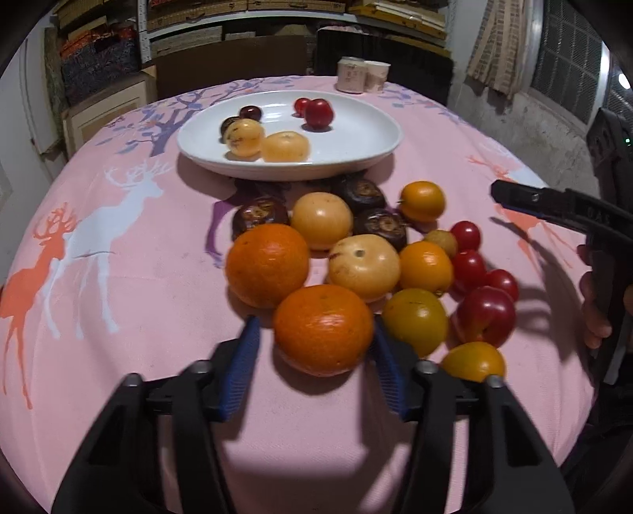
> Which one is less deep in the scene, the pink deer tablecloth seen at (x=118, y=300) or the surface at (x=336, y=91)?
pink deer tablecloth seen at (x=118, y=300)
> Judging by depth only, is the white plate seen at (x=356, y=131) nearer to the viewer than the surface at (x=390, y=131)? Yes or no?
no
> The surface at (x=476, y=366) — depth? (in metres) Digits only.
0.088
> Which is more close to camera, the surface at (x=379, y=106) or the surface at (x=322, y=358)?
surface at (x=322, y=358)
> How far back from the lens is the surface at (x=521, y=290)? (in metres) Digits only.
0.151
